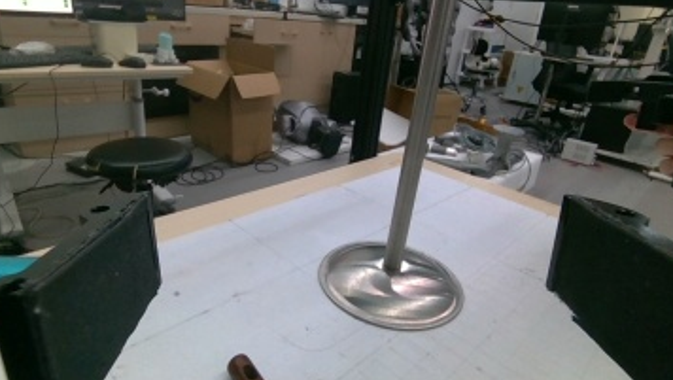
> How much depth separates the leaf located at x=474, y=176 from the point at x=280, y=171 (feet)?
not found
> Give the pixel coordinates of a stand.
x=394, y=280
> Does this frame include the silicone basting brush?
no
